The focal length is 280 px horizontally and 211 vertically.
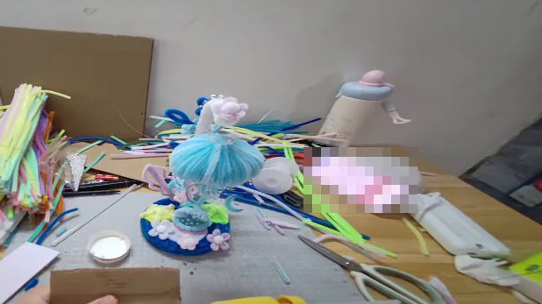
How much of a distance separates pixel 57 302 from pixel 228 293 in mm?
211

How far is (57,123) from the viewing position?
0.49 m

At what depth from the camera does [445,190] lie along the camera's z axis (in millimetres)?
762

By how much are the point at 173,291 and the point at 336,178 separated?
0.54 metres

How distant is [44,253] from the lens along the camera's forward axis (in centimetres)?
26.9

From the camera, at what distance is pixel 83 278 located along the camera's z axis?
0.532 ft

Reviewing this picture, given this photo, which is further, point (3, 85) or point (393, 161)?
point (393, 161)

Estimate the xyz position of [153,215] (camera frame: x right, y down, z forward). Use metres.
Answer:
(-0.158, 0.120, 0.368)

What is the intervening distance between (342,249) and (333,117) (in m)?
0.38

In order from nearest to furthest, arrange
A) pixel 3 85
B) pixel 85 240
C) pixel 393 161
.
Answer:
pixel 85 240 < pixel 3 85 < pixel 393 161

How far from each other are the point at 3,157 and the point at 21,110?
141 millimetres

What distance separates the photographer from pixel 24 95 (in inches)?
15.51

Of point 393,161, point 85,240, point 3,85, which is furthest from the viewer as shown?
point 393,161

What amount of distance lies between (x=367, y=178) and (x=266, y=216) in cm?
29.4

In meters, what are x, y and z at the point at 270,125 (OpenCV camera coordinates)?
(-0.007, -0.080, 0.701)

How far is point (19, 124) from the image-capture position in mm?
345

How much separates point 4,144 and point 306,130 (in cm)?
62.4

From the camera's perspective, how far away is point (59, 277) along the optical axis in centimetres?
15.6

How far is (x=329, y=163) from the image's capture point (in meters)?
0.69

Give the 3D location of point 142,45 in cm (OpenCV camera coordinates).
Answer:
(-22.1, -26.0, 48.1)

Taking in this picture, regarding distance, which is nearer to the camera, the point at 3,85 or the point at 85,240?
the point at 85,240

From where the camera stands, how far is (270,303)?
0.23m
